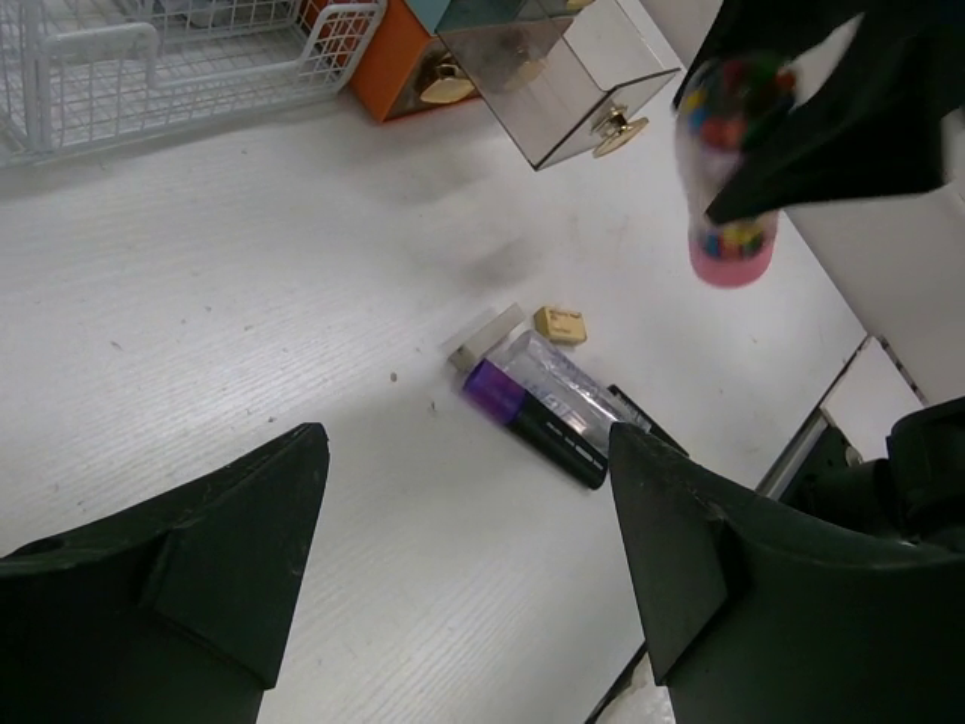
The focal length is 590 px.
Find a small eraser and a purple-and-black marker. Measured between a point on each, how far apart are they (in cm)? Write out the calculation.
Small eraser: at (561, 325), depth ≈ 39.1 cm
Purple-and-black marker: at (490, 388), depth ≈ 33.8 cm
Offset across the image ≈ 6.2 cm
Depth offset = 39.1 - 33.8 = 5.3 cm
Distance = √(offset across the image² + depth offset²) = √(6.2² + 5.3²) = 8.2 cm
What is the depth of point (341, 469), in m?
0.29
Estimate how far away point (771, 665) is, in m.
0.07
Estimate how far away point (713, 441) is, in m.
0.45
